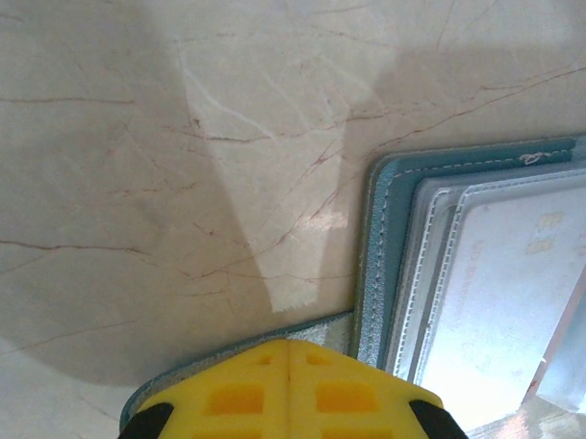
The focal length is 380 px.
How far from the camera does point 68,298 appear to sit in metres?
0.069

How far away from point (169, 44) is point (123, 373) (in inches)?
2.64

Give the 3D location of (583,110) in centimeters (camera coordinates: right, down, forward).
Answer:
(7.4, -2.8, 9.6)

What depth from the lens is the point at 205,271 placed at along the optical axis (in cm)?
7.7

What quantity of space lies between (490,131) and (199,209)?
0.223 feet

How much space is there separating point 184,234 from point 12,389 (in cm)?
4.6

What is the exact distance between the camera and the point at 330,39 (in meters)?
0.065

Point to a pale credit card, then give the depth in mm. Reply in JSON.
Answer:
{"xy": [522, 274], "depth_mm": 100}

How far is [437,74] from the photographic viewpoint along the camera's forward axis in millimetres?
76

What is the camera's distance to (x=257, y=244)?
0.257ft

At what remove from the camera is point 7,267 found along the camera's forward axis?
6.2 cm

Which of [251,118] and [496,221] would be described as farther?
[496,221]

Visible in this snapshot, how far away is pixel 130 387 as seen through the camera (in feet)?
0.273

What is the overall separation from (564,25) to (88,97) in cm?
9.6

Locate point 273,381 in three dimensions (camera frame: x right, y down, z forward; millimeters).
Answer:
(-4, 30, 70)

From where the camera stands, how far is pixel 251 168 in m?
0.070
